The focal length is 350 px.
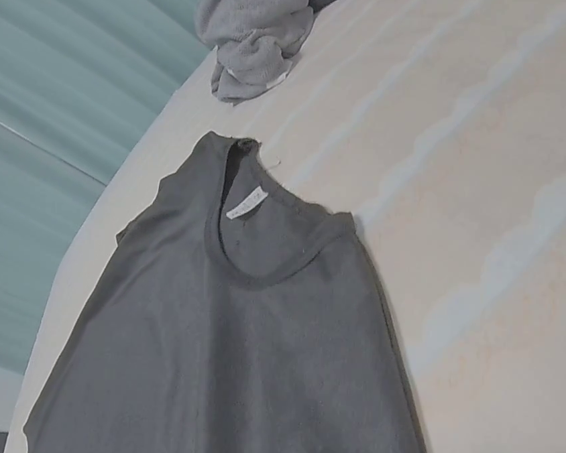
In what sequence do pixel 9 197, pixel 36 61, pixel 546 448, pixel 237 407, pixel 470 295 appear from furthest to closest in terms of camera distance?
pixel 9 197 → pixel 36 61 → pixel 237 407 → pixel 470 295 → pixel 546 448

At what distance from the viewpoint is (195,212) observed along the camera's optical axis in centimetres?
32.3

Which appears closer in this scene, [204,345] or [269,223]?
[204,345]

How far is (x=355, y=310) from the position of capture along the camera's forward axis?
13.9 centimetres

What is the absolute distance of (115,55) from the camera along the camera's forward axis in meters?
1.388

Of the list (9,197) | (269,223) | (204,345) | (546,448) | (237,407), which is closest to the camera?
(546,448)

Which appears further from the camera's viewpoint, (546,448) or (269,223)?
(269,223)

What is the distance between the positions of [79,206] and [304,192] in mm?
1756

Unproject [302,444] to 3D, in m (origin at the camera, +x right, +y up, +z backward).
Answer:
(0.007, -0.081, -0.112)

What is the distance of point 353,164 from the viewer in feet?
0.676

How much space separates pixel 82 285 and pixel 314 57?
592 mm

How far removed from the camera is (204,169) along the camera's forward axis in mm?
361

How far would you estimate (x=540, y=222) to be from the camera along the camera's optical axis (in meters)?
0.107

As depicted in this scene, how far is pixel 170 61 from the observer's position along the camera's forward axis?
1.470m

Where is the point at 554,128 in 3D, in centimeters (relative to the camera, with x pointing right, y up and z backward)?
(11.0, 4.7, -12.3)

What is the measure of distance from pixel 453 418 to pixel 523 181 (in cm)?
9.3

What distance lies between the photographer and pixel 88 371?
344mm

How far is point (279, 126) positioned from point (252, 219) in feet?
0.365

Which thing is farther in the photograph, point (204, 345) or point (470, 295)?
point (204, 345)

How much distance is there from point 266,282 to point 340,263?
0.049 meters

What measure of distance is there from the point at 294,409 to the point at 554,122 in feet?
0.535

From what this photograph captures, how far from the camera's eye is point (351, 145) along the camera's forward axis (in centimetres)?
21.9

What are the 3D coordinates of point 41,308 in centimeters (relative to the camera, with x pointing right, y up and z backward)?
(-150.6, -42.4, -186.4)
